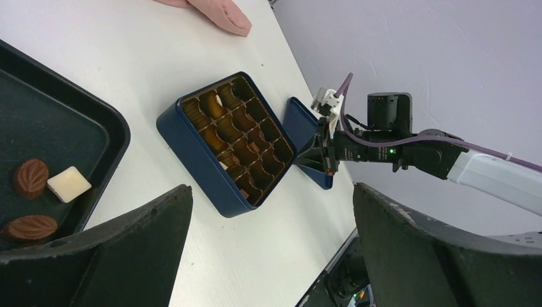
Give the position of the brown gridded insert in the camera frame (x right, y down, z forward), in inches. [-3.0, -2.5, 16.9]
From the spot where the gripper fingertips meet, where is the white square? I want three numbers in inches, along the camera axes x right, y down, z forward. [-7.8, 0.4, 4.5]
